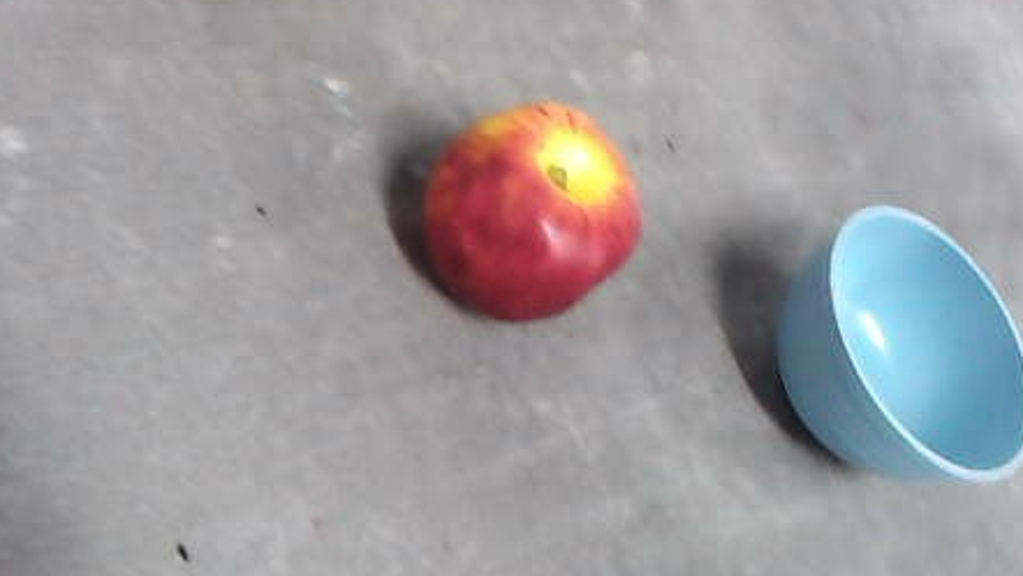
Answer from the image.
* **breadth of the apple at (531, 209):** 3 in.
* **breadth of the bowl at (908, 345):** 5 in.
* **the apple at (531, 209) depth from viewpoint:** 14 in.
